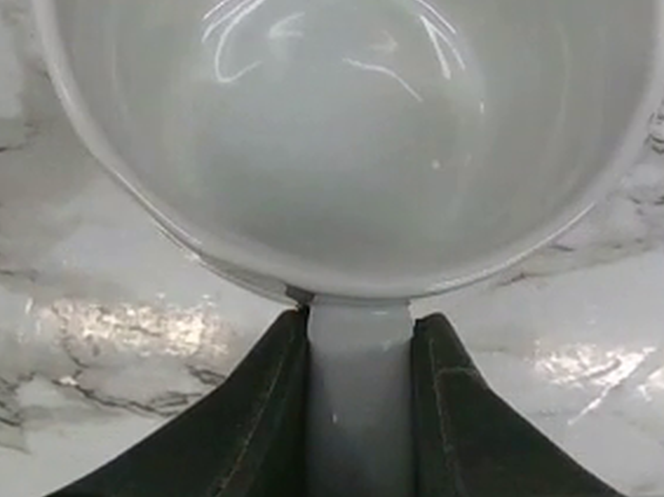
**Question:** How far does the spot at <536, 223> lie from the point of view of this shot? (in millimetres)
**Answer:** 136 mm.

**Question:** What's the distance between the spot at <200, 144> and the spot at <167, 101>? (in millimetres)
**Answer:** 9 mm.

**Question:** The spot at <69, 416> vs the spot at <522, 184>, which is nearer the lens?
**Answer:** The spot at <522, 184>.

**Question:** The spot at <278, 50> is less than 110 mm from camera, true? (yes/no)
**Answer:** No.

**Question:** Work out how far the spot at <167, 343> is from the camera's viewpoint. (in millimetres)
**Answer:** 286 mm.

